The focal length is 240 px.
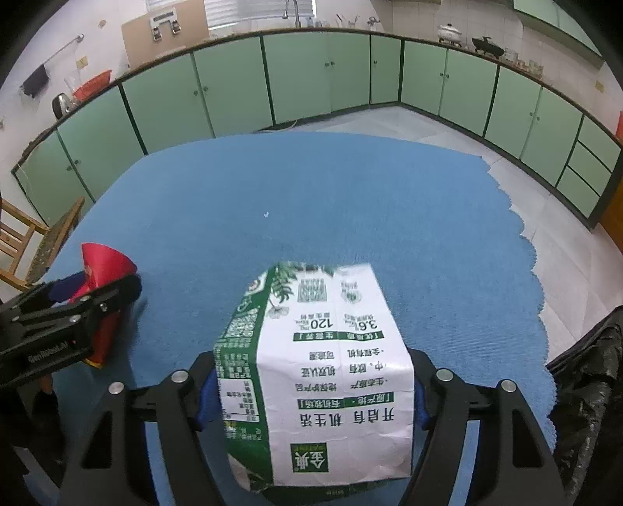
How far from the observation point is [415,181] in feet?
0.652

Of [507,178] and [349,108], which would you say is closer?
[507,178]

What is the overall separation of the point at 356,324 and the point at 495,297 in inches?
4.22

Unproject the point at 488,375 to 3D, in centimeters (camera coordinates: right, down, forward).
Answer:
(9.8, 6.1, 9.5)

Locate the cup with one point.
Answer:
[104, 268]

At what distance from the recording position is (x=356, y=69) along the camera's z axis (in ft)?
4.617

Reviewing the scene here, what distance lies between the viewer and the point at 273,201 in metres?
0.192

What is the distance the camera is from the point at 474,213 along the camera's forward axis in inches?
6.65

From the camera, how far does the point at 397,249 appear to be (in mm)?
152

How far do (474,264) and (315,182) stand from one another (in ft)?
0.482

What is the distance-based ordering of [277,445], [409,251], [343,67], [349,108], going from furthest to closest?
[349,108] → [343,67] → [409,251] → [277,445]

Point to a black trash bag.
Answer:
[584,369]

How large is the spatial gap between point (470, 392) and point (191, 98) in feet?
5.224

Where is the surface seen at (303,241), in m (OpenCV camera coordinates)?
(-0.006, -0.016, 0.163)

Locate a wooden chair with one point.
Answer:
(30,237)

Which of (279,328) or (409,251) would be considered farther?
(409,251)

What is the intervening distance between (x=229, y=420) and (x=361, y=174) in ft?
0.691

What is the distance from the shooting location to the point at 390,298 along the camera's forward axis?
0.432ft

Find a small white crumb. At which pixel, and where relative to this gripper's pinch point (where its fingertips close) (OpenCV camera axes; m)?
(266, 213), offset (-0.037, -0.077, 0.055)

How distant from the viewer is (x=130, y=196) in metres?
0.241

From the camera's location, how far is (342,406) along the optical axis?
0.070 m
